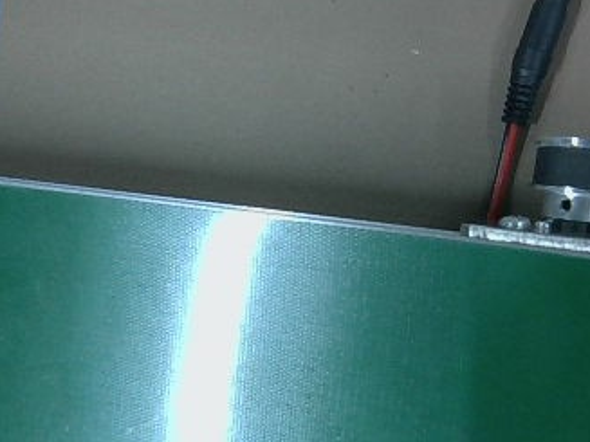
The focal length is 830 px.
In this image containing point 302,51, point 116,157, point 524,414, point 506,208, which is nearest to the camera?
point 524,414

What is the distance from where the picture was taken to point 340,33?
279mm

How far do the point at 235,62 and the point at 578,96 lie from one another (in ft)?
0.376

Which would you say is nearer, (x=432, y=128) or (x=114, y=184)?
(x=432, y=128)

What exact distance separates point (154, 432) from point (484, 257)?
10.4 centimetres

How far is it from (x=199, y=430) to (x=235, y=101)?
11.9cm

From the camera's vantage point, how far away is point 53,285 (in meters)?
0.242

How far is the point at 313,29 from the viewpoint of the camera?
283 millimetres

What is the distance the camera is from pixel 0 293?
0.248 meters

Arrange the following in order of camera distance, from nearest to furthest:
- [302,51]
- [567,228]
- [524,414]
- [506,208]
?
[524,414]
[567,228]
[506,208]
[302,51]

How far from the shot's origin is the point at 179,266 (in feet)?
0.748

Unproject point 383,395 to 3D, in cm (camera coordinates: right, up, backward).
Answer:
(2.2, -4.4, -20.8)

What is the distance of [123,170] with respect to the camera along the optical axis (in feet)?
1.014

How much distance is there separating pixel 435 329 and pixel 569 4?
115 millimetres

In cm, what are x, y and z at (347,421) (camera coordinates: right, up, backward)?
(1.3, -5.2, -21.2)

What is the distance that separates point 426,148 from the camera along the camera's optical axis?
10.60 inches

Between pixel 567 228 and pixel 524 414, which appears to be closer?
pixel 524 414

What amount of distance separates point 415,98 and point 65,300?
0.125 m

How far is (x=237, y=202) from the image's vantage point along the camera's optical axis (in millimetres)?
293

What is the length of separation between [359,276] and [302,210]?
7.8 cm

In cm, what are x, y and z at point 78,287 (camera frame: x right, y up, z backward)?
(-6.2, -1.9, -23.9)

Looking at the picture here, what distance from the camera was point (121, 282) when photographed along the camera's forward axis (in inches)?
9.24

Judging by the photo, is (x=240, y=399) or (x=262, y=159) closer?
(x=240, y=399)
